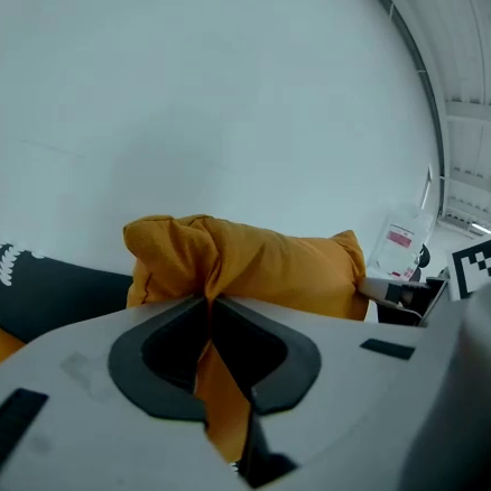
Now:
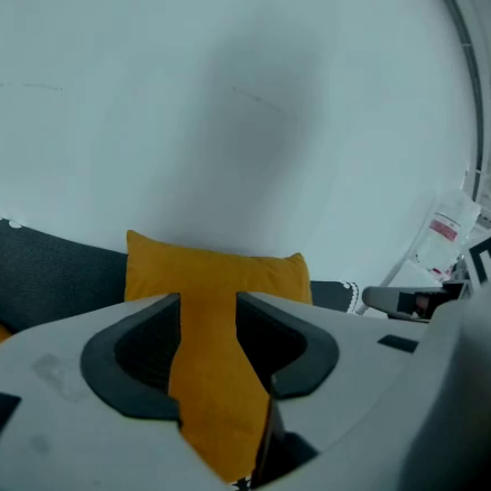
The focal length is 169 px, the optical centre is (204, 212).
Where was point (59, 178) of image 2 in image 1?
[83, 222]
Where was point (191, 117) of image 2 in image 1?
[179, 182]
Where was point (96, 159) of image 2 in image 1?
[113, 210]
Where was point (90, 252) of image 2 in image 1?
[105, 276]
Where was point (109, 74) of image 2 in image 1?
[122, 151]
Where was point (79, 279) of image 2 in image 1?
[97, 296]
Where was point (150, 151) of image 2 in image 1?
[152, 205]
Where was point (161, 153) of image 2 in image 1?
[160, 206]
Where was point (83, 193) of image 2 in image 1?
[102, 233]
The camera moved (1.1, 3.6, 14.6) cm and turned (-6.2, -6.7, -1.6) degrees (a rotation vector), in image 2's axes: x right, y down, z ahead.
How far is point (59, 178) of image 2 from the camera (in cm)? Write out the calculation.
Same point in image 1: (83, 222)
Lens distortion: too large to triangulate
Depth ≈ 25.0 cm
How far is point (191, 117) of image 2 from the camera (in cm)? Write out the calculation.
Same point in image 1: (179, 182)
Lens distortion: too large to triangulate
Depth ≈ 25.0 cm
